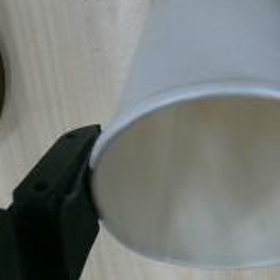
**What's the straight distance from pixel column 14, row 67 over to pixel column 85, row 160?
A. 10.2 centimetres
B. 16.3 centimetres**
B. 16.3 centimetres

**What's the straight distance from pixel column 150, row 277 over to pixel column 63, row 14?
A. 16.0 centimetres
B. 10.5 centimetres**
A. 16.0 centimetres

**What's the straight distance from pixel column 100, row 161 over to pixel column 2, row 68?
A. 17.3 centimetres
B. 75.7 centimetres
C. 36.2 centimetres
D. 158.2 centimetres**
A. 17.3 centimetres

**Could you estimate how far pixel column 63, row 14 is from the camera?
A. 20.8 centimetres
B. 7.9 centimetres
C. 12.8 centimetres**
A. 20.8 centimetres

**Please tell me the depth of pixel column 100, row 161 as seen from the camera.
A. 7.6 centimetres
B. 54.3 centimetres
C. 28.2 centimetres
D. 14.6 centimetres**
A. 7.6 centimetres

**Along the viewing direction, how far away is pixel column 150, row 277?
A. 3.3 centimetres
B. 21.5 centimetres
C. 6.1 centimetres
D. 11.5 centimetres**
B. 21.5 centimetres

